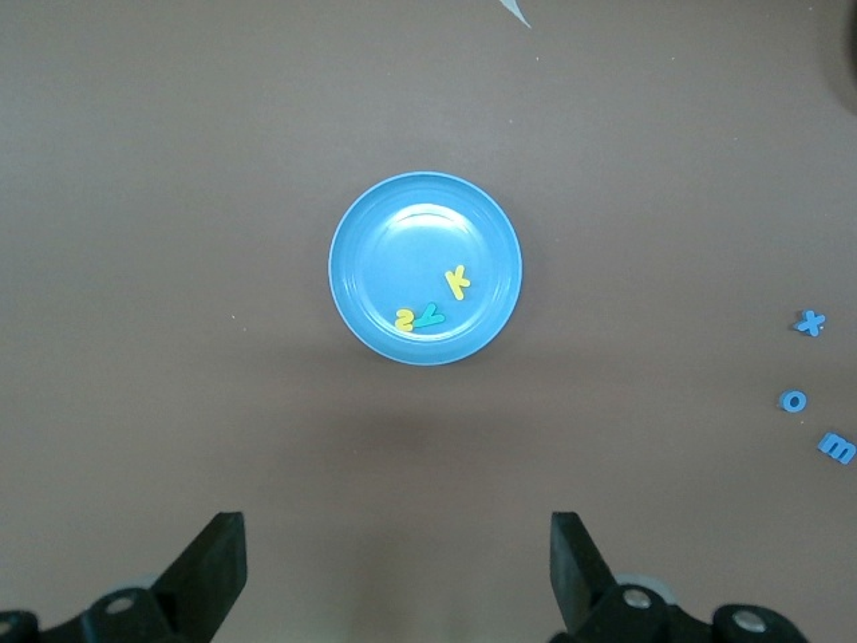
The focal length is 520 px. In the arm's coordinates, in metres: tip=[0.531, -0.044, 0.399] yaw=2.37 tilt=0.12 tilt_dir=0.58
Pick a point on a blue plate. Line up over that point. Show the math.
Blue plate: at (423, 267)
Spot straight below the gripper: (432, 310)
Gap right in the picture ≈ -0.008 m
Gap up in the picture ≈ 0.045 m
Picture right, in the arm's axes = (cos(yaw), sin(yaw)) = (cos(2.37), sin(2.37)) = (-0.717, 0.697)
Picture up, in the arm's axes = (-sin(yaw), cos(yaw)) = (-0.697, -0.717)
Move = gap right × picture right + gap up × picture up = -0.008 × (-0.717, 0.697) + 0.045 × (-0.697, -0.717) = (-0.026, -0.038) m
Target = tip + move = (0.531, -0.044) + (-0.026, -0.038) = (0.505, -0.082) m
Length of the move = √((-0.026)² + (-0.038)²) = 0.046 m
Lined up to begin with (within 0.02 m)? 0.046 ≥ 0.02, so no
